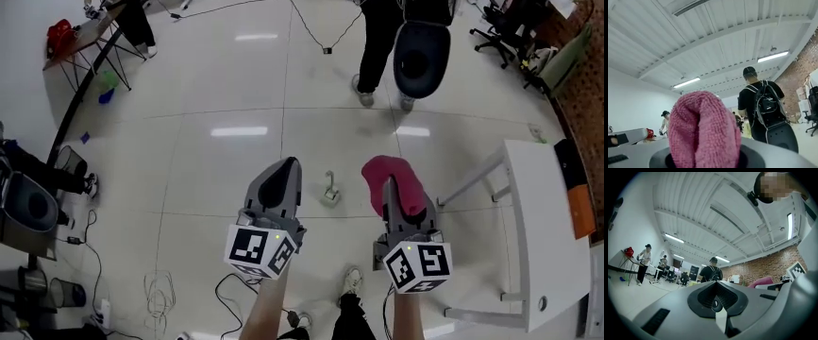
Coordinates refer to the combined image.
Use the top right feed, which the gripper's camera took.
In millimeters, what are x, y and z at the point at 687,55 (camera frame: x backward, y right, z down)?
(-2457, -769, -856)

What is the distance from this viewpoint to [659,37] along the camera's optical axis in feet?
5.398

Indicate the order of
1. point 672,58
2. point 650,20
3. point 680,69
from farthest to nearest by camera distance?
1. point 680,69
2. point 672,58
3. point 650,20

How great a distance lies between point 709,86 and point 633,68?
3.811m

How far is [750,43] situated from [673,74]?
295.1cm

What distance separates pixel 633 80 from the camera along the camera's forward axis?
2.285 metres

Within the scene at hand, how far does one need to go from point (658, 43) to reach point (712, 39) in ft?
4.375

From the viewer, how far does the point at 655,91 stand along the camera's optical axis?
3.084 m

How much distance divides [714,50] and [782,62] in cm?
366.5

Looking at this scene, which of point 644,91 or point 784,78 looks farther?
point 784,78

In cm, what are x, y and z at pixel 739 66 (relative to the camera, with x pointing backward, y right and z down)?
(-335.9, 106.0, -70.0)

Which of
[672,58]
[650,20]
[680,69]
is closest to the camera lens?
[650,20]

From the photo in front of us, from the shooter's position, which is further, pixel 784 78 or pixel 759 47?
pixel 784 78

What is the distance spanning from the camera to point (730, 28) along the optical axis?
5.981 ft

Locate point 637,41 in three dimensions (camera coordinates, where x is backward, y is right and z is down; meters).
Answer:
(-1.483, -1.754, -1.048)

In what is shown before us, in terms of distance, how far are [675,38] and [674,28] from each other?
0.275 meters

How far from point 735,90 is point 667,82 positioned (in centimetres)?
459.5

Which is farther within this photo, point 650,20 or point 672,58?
point 672,58

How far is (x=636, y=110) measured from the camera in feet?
6.857

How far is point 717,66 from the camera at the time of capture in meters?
3.290

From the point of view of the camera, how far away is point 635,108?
2076 mm

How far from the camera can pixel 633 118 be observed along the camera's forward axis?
1.898 meters

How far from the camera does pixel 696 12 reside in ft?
4.545
